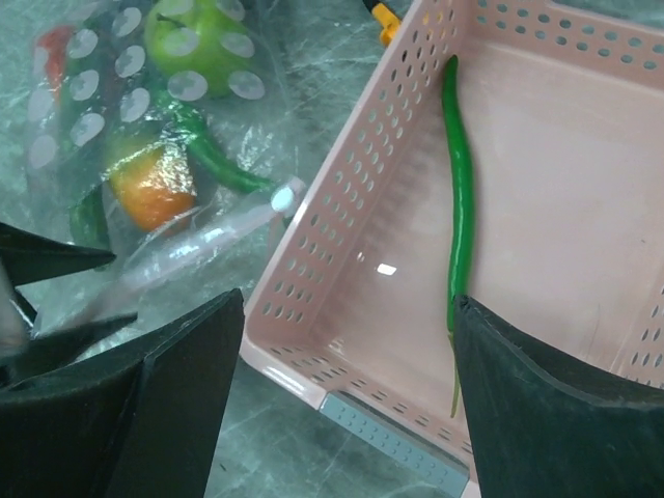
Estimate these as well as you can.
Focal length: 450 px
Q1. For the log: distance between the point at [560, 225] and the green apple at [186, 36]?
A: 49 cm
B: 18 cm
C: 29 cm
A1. C

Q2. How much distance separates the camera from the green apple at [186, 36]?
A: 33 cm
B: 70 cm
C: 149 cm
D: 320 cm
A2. A

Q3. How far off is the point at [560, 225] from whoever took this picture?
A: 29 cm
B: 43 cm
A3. A

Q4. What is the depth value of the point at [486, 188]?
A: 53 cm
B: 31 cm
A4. B

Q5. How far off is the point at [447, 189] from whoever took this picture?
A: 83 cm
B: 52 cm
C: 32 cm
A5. C

